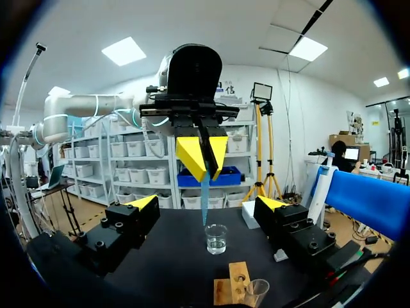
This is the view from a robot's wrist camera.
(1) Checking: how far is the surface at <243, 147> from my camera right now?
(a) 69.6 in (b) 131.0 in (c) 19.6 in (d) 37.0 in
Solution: a
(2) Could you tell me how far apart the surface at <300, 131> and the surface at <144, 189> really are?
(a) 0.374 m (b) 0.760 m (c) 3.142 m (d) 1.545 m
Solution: c
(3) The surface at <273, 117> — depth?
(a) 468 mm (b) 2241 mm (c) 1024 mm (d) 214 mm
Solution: b
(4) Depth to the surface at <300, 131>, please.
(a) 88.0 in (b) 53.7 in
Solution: a
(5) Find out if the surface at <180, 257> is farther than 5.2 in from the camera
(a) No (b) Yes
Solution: b
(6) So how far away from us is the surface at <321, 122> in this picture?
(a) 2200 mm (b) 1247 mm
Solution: a
